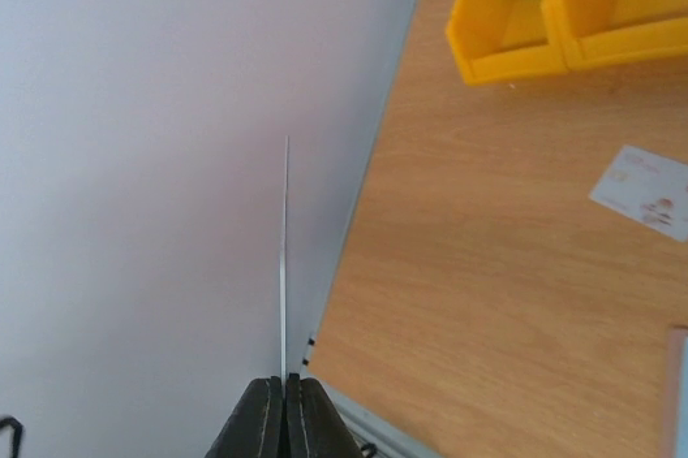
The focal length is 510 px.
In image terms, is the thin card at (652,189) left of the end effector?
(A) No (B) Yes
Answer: A
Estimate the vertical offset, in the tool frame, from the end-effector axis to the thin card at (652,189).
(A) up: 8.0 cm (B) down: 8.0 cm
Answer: B
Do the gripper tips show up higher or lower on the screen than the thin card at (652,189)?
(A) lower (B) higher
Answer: A
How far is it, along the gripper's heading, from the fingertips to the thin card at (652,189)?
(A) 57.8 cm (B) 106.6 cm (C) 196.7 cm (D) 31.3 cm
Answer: D
